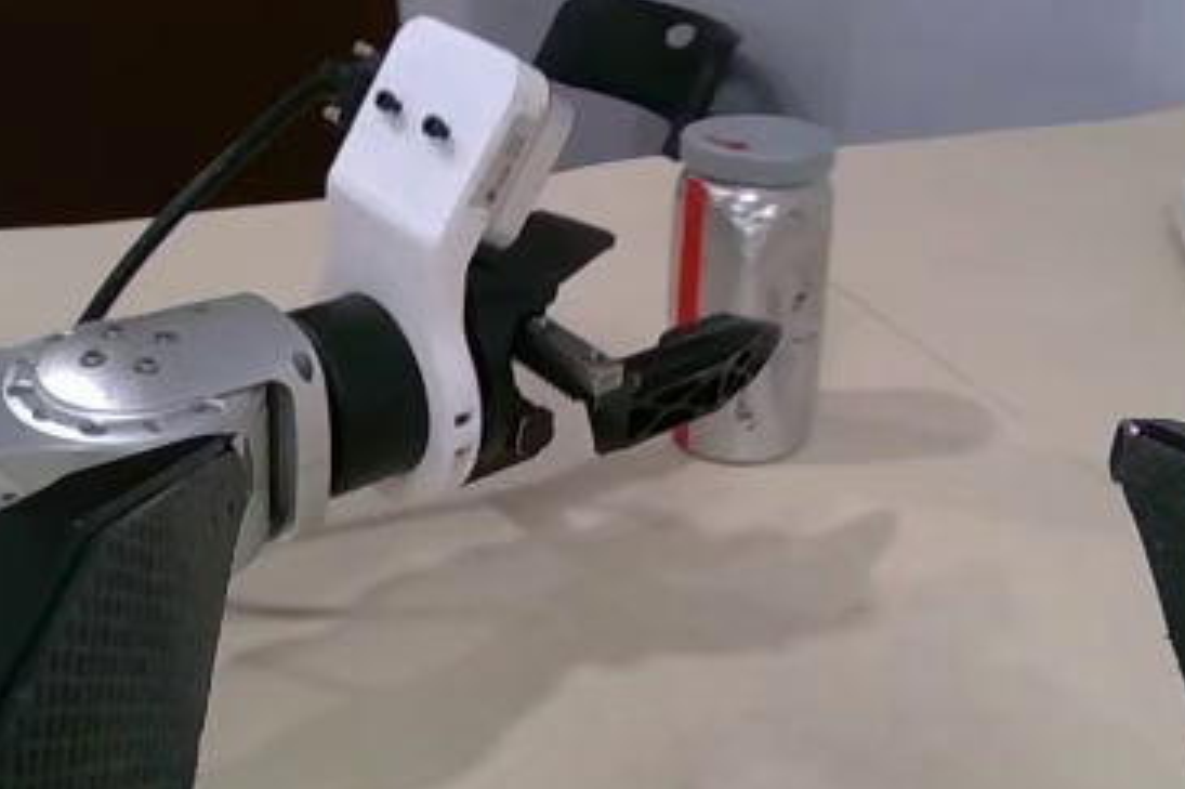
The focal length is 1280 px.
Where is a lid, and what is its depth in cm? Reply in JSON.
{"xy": [758, 150], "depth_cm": 40.2}
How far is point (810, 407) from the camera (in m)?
0.438
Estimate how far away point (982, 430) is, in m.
0.459
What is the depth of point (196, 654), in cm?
9.1
